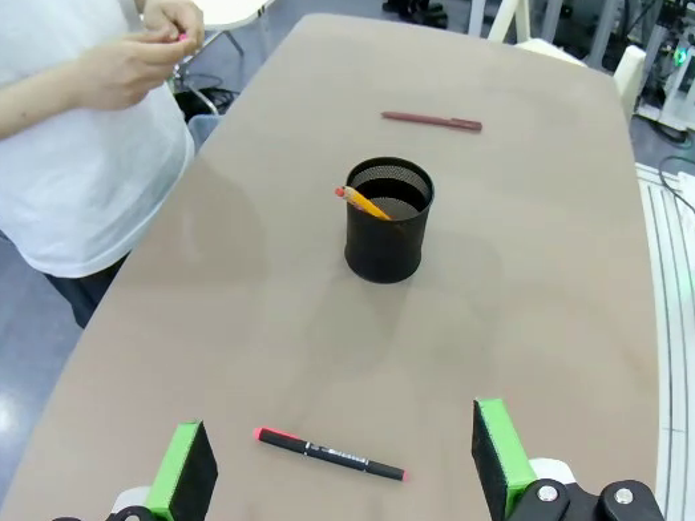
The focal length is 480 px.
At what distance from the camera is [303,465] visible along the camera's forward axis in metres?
0.388

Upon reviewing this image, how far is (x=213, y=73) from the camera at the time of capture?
2.475 meters

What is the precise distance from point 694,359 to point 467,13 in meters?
2.870

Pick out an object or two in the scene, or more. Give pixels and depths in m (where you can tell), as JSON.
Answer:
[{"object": "black mesh pen holder", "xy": [388, 219]}, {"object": "pinkish-brown pen", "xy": [432, 121], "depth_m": 0.652}]

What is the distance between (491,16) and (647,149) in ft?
4.302

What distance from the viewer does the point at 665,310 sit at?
63.1cm

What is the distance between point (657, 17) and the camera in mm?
1896

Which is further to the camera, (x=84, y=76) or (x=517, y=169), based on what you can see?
(x=517, y=169)

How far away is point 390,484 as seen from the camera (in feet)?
1.240

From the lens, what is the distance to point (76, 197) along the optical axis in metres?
0.551

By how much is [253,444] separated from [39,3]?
509 millimetres

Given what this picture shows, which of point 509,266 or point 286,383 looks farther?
point 509,266

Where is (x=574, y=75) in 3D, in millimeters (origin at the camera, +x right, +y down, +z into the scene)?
(405, -335, 755)

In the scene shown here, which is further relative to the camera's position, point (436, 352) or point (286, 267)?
point (286, 267)

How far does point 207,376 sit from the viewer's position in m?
0.436

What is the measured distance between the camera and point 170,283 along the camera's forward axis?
49.9 centimetres

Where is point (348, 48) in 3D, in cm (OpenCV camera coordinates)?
(0.4, -36.5, 77.7)

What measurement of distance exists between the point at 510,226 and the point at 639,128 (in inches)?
86.64
